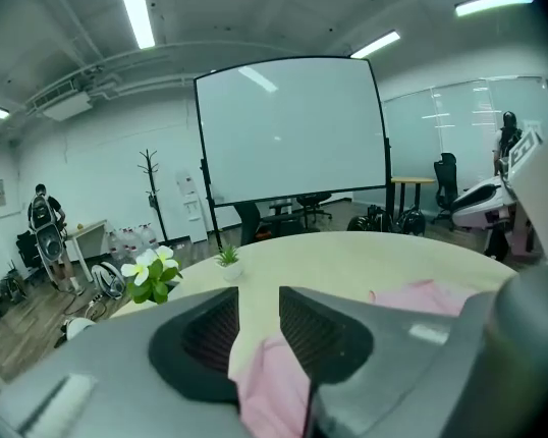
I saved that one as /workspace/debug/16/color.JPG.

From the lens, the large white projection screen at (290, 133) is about 84 cm away.
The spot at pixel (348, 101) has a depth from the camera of 77 cm.
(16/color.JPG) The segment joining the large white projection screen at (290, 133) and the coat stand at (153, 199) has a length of 244 cm.
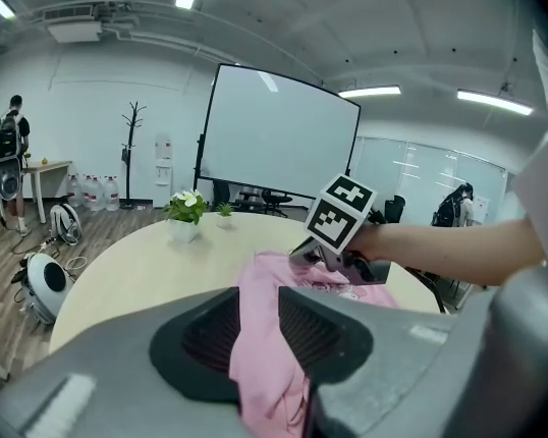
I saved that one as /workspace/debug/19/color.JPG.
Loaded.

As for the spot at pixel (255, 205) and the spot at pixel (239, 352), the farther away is the spot at pixel (255, 205).
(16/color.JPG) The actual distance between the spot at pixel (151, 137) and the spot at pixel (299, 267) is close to 309 cm.
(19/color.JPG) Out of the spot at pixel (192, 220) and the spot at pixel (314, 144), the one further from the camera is the spot at pixel (314, 144).
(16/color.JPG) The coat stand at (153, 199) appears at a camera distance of 208 cm.
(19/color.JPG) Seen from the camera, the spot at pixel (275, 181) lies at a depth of 117 cm.
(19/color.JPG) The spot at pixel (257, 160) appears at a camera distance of 109 cm.
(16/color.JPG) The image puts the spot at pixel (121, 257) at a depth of 194 cm.
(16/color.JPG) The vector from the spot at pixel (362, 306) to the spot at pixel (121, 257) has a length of 336 cm.
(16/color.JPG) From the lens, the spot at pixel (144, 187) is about 205 cm away.
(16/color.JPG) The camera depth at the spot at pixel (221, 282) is 35 cm.
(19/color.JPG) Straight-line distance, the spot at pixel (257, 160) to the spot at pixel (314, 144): 47 cm.
